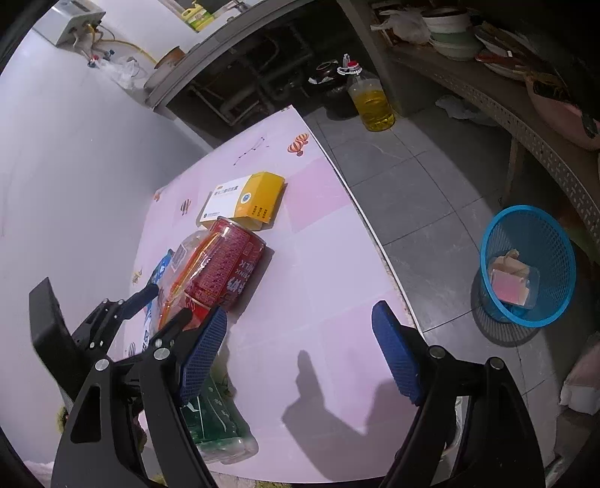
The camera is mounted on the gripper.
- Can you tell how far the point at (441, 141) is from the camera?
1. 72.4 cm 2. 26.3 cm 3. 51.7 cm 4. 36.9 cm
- 1
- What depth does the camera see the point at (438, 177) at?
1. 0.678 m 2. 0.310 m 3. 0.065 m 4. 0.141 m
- 1
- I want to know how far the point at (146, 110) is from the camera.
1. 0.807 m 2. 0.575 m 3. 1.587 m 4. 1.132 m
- 1
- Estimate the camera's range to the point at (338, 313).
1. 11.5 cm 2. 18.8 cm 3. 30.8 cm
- 2
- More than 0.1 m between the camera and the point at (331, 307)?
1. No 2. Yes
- 2
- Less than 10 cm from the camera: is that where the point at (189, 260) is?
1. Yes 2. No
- 2
